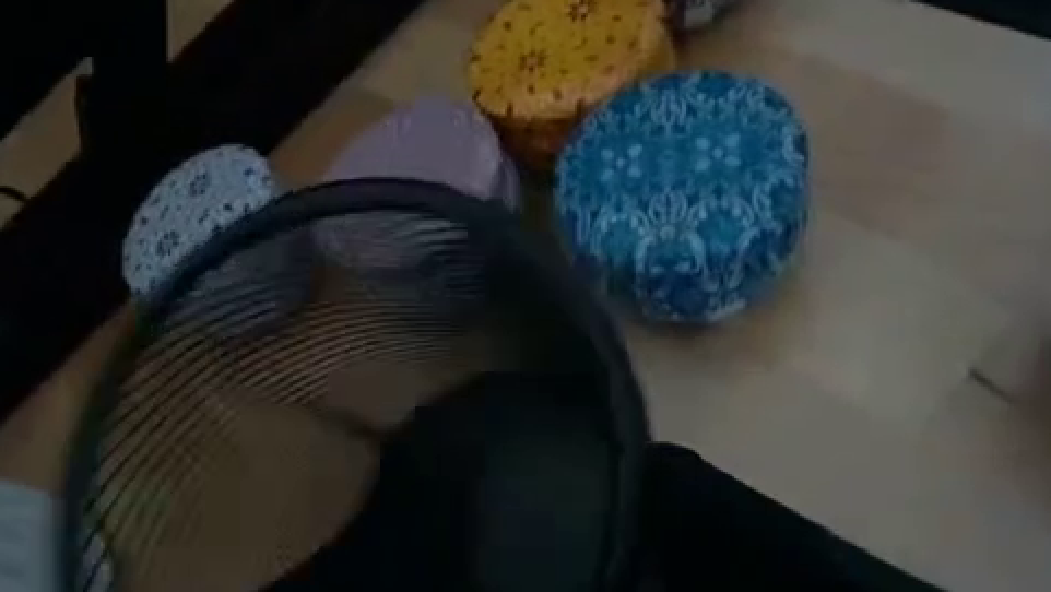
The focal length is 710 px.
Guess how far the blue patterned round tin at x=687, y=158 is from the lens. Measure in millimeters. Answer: 173 millimeters
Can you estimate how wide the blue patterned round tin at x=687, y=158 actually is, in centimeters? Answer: 6.0 centimeters
